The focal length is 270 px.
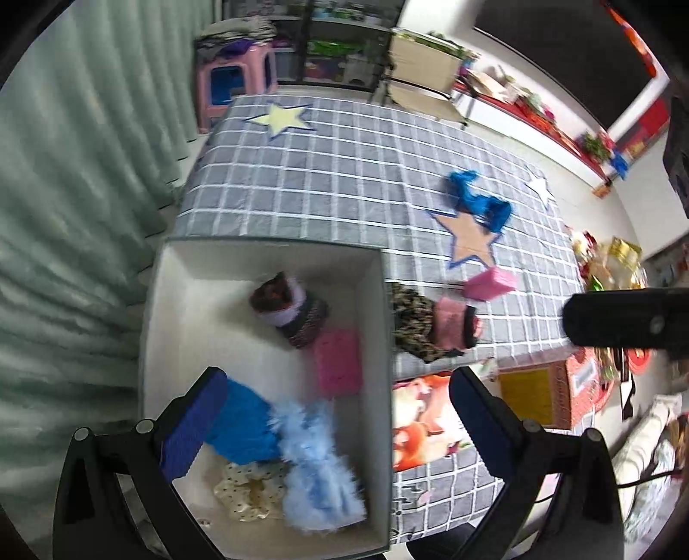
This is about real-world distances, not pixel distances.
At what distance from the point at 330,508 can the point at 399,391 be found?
4.78 inches

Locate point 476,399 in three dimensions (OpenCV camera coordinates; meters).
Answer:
(0.050, 0.038, 0.081)

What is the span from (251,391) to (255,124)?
41.3 centimetres

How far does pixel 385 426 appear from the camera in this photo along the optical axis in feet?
0.630

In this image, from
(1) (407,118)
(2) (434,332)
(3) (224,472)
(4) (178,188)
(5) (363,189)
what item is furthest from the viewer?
(4) (178,188)

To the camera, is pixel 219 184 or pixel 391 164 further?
pixel 391 164

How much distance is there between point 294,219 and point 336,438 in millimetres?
268

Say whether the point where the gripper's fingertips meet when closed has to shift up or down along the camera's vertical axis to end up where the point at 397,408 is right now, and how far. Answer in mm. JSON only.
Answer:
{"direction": "down", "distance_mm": 68}

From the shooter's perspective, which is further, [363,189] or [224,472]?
[363,189]

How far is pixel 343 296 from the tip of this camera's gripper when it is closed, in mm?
180

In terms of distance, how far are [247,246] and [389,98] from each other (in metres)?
1.178

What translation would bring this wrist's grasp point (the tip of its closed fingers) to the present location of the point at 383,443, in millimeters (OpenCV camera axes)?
(38, 87, 59)

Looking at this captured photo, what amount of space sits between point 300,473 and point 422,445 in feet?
0.373

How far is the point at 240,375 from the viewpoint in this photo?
0.259 meters

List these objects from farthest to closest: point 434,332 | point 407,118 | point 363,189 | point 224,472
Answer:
point 407,118 > point 363,189 > point 434,332 > point 224,472

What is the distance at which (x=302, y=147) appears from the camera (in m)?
0.372

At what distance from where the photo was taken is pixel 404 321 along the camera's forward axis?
0.885 ft

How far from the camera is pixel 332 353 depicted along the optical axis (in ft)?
0.875

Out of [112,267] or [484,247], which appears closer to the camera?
[484,247]

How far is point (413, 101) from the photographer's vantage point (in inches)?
38.40

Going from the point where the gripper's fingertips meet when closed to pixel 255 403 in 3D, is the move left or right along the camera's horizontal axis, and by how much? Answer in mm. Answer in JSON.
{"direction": "left", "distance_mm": 75}

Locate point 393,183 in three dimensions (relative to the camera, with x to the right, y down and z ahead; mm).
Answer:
(87, -173, 382)

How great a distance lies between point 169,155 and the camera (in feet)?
2.538

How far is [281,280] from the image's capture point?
0.789 feet

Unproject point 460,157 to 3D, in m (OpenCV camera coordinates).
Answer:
(0.246, -0.274, 0.440)

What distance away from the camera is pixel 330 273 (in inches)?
11.00

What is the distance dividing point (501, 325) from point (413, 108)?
3.533 feet
